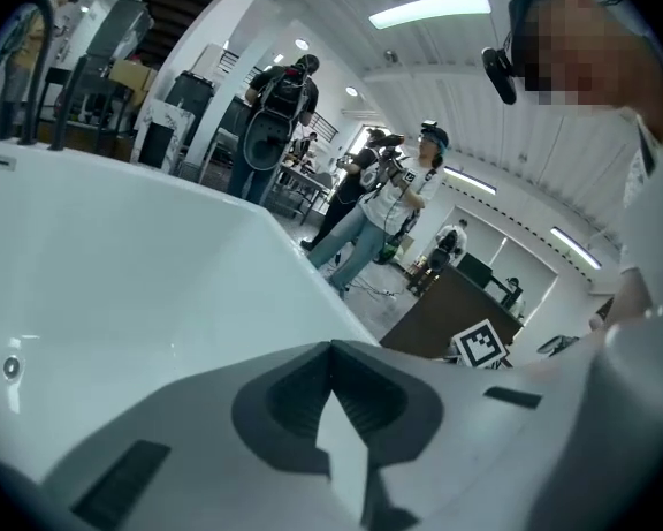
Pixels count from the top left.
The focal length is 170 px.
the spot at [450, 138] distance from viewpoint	2.39 meters
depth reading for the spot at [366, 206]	1.30 meters
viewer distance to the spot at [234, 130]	1.84 meters
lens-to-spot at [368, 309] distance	1.66 meters
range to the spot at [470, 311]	0.68 meters
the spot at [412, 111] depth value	2.31 meters
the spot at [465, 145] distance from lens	2.27 meters
